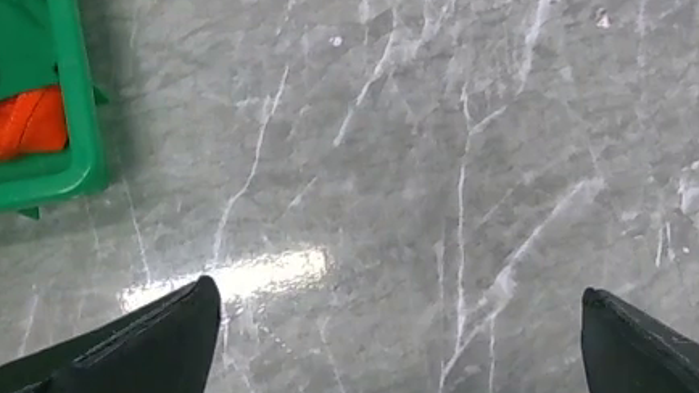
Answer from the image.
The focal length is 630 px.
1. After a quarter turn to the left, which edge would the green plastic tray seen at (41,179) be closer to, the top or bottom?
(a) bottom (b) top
(a) bottom
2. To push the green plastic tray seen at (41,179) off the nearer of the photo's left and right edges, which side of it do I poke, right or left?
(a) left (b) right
(b) right
